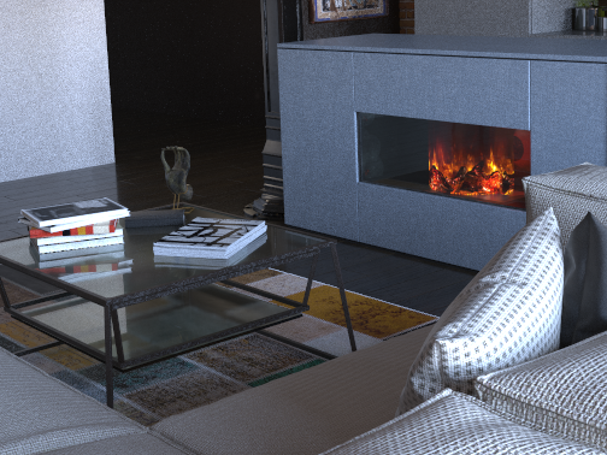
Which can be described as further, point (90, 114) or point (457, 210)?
point (90, 114)

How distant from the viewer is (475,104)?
393 cm

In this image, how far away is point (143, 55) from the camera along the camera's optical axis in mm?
8984

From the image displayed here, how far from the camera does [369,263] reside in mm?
4287

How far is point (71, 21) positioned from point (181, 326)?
382 cm

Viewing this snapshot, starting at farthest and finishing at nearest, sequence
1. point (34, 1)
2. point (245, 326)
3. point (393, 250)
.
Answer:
point (34, 1)
point (393, 250)
point (245, 326)

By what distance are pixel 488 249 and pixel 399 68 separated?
31.0 inches

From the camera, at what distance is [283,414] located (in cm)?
195

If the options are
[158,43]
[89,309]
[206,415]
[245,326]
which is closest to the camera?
[206,415]

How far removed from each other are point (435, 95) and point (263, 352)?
131 centimetres

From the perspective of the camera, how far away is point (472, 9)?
6.76 metres

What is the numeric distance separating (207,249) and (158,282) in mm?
249

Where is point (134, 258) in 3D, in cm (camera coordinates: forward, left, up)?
(294, 47, -8)

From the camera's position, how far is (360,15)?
785cm

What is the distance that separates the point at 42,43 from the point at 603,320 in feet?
16.8

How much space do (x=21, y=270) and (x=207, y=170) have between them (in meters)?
3.48

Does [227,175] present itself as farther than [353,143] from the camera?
Yes

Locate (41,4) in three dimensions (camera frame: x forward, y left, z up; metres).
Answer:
(6.20, 1.55, 1.32)

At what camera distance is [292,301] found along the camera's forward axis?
10.2 feet

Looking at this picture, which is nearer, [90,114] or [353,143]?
[353,143]

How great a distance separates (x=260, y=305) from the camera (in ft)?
10.4

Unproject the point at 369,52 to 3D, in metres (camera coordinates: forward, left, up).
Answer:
(4.30, -0.27, 0.71)

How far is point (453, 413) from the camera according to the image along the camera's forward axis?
4.23 ft
